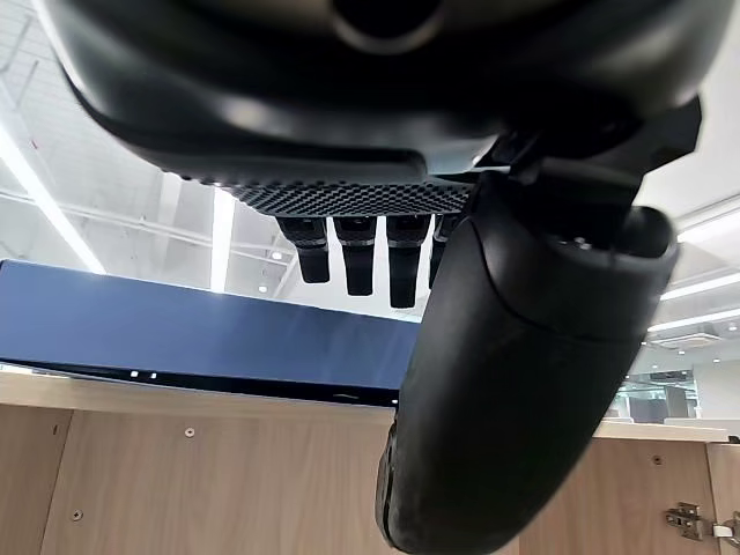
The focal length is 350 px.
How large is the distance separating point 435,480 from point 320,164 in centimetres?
6.4

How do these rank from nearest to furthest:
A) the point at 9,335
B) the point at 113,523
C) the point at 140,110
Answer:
the point at 140,110
the point at 9,335
the point at 113,523

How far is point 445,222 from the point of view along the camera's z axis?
119 mm

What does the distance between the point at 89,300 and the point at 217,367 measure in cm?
5.6

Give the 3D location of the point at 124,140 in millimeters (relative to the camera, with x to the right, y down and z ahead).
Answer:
(-39, -22, 52)

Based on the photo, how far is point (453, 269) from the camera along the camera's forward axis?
61 mm

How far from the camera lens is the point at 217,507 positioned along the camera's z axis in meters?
0.365

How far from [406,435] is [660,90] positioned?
72 millimetres

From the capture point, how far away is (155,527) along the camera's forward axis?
34.6cm

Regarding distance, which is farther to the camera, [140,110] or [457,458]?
[457,458]

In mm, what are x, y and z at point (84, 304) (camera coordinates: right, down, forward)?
(-121, 5, 140)

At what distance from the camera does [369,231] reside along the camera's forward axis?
0.137 m

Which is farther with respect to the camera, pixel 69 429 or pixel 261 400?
pixel 69 429

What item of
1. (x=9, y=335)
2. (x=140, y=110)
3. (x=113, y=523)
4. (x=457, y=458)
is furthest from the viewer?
(x=113, y=523)

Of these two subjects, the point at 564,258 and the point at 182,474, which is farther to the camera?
the point at 182,474

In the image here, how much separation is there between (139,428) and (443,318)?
41.8cm

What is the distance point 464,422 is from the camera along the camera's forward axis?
64 mm

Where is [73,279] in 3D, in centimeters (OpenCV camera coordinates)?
(-12.6, -0.5, 14.0)

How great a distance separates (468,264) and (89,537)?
46.6 centimetres

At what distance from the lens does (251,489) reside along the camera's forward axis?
375 millimetres

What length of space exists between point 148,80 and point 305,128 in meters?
0.019

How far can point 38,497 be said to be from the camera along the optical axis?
1.014 feet

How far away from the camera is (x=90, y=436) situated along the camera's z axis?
0.344 meters
